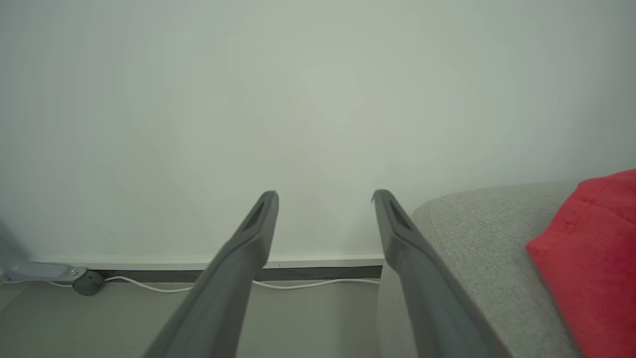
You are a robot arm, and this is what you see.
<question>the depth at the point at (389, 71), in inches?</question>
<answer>13.8 inches</answer>
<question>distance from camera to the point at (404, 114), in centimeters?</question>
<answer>38.0 centimeters</answer>
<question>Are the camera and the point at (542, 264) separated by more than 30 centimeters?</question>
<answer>no</answer>
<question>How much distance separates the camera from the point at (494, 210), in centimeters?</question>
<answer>22.8 centimeters</answer>
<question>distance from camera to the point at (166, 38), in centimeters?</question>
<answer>33.2 centimeters</answer>
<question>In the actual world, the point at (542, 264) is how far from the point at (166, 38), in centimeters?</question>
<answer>47.0 centimeters</answer>
